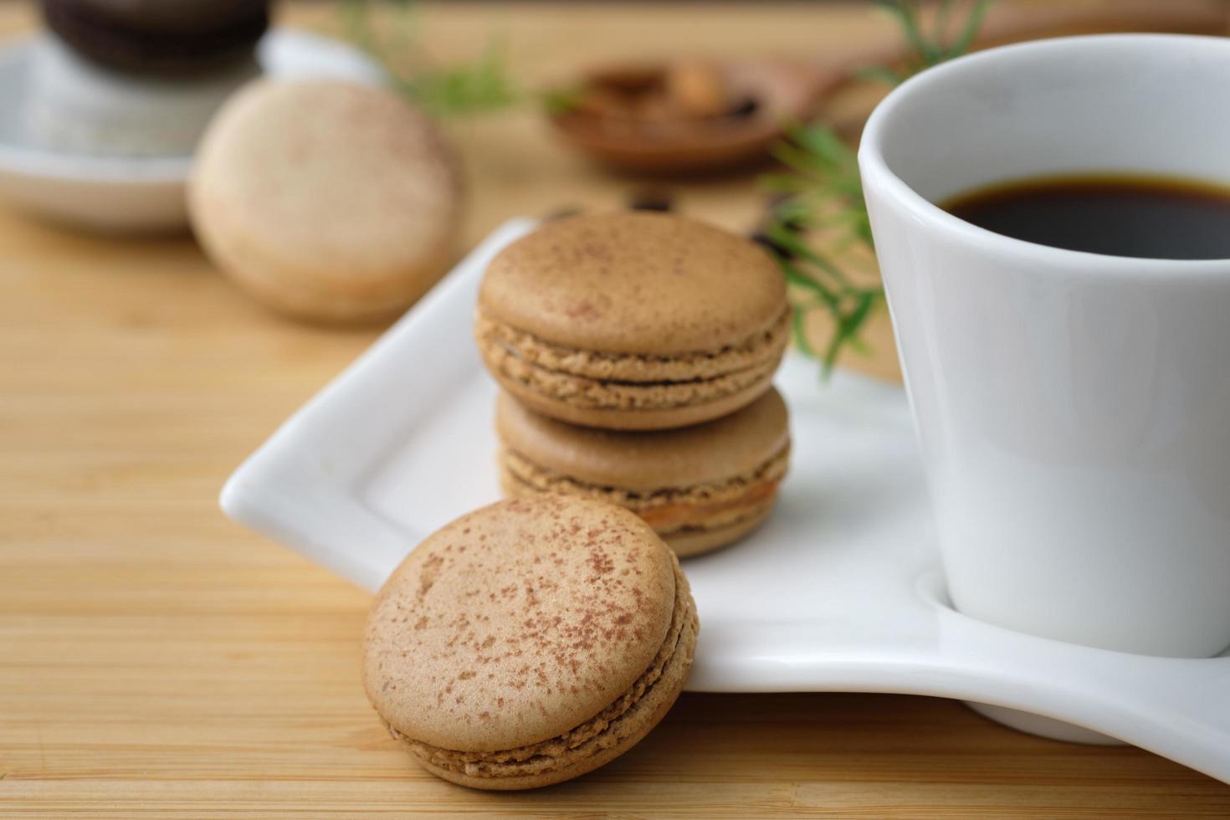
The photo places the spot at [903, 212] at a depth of 262 millimeters.
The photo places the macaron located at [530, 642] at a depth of 268 millimeters.
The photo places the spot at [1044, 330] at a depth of 253 millimeters.
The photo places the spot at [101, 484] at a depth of 356 millimeters.
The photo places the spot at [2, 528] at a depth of 342 millimeters.
